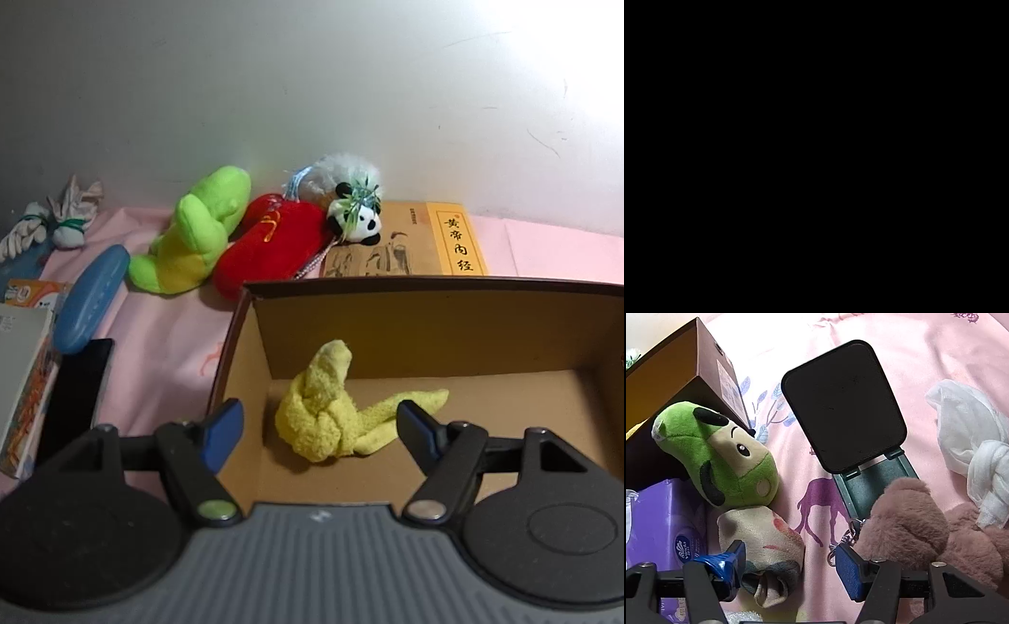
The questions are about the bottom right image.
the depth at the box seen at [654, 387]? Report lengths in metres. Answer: 0.415
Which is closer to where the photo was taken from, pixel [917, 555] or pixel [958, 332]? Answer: pixel [917, 555]
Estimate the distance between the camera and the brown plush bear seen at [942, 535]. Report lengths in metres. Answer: 0.163
